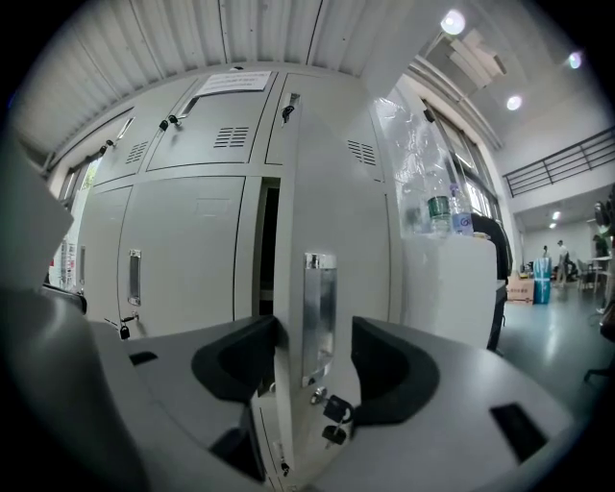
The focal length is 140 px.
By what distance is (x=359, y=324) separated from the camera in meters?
0.08

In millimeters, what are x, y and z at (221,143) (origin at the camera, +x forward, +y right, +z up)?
(238, -183, 214)

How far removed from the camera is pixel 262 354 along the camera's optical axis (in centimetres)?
7.1

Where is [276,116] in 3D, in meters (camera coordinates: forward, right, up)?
(0.268, -0.077, 0.303)

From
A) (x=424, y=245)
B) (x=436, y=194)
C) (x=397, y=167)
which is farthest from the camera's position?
(x=397, y=167)

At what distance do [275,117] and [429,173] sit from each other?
19.89 inches

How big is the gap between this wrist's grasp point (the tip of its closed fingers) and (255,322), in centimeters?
3.9

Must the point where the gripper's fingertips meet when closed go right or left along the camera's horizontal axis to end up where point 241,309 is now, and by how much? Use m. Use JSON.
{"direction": "left", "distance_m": 0.102}

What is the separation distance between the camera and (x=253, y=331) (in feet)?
0.22

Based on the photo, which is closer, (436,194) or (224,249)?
(224,249)

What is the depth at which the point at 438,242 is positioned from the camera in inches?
9.41

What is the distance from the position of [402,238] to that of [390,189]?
0.383ft

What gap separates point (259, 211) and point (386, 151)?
0.35 meters

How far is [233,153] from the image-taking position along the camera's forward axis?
24.0 centimetres

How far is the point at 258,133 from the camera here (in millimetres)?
255

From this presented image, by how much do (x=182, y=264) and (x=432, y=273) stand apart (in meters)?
0.47

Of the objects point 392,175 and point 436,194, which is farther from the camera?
point 436,194

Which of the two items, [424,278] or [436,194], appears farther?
[436,194]

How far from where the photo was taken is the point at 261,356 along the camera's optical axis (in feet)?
0.23

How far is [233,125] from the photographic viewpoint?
9.73 inches

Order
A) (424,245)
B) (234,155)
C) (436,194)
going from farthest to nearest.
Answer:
1. (436,194)
2. (424,245)
3. (234,155)

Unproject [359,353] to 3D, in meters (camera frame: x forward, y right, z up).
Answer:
(0.074, 0.031, -0.065)

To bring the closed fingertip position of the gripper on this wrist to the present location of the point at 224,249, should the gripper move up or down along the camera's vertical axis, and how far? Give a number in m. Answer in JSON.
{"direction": "up", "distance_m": 0.048}

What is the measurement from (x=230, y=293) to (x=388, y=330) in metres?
0.23

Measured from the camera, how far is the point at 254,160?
0.24m

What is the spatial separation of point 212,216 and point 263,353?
0.762 ft

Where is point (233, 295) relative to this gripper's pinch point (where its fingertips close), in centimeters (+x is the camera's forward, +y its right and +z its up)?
(10.4, -11.6, -2.6)
